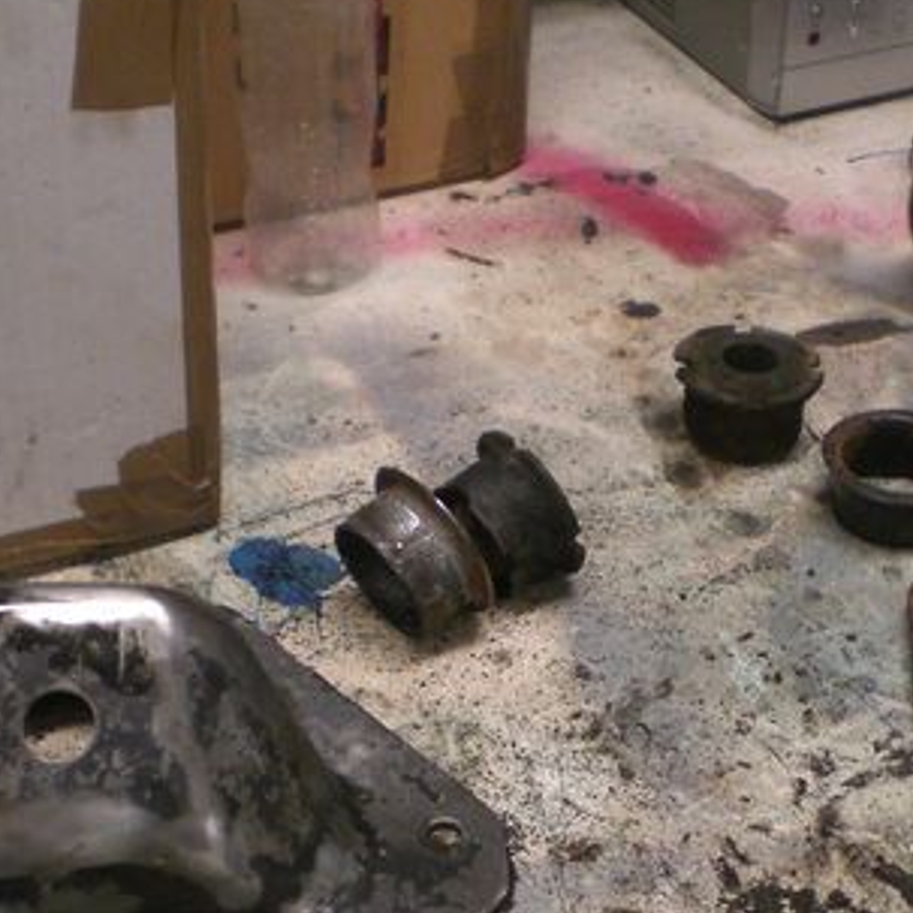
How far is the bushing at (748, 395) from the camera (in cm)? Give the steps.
Opposite edges: (676, 377), (824, 377)
True size ≈ 6.5 cm
Apparent size = 824 - 676 = 148 px
Focal length ≈ 2120 px
Distance = focal length · true size / apparent size = 2120 · 6.5 / 148 = 93.1 cm
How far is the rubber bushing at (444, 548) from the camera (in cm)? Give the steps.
Opposite edges: (351, 580), (559, 482)
True size ≈ 8.9 cm
Apparent size = √((559 - 351)² + (580 - 482)²) = 230 px
Distance = focal length · true size / apparent size = 2120 · 8.9 / 230 = 82.0 cm
